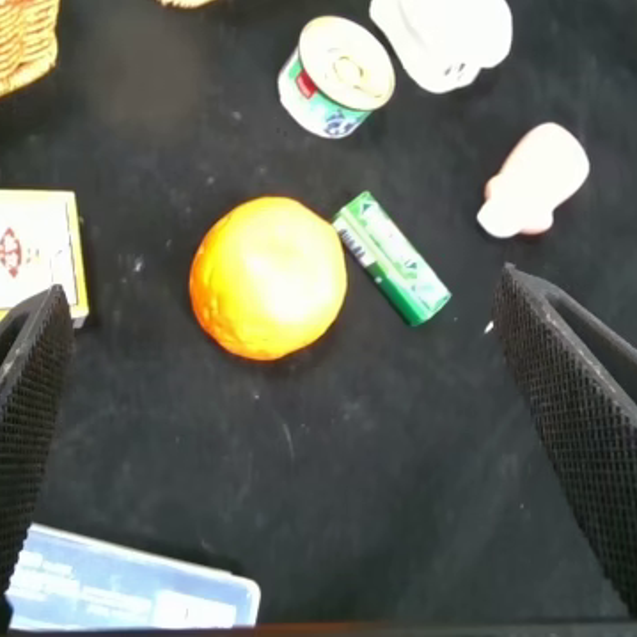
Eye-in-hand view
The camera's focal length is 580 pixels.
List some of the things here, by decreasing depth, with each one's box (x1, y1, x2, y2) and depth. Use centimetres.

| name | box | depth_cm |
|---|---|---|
| white plastic object | [477, 122, 591, 238] | 39.8 |
| small tin can | [279, 16, 396, 138] | 33.8 |
| small tin can | [332, 192, 451, 326] | 32.9 |
| orange fruit | [190, 197, 348, 360] | 23.5 |

